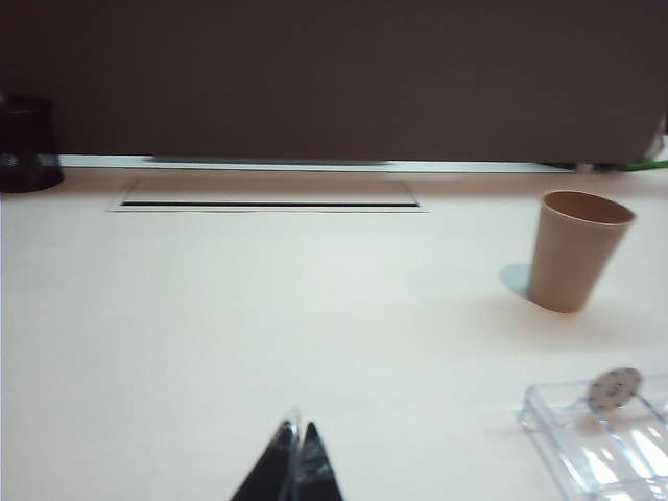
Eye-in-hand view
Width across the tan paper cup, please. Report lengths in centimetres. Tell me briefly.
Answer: A gripper closing on the tan paper cup needs an opening of about 6 cm.
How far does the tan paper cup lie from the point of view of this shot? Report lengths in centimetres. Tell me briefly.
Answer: Measured from the camera, the tan paper cup is 38 cm away.
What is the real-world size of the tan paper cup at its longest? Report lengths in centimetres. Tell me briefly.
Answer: Judging from the image, the tan paper cup is about 11 cm long.
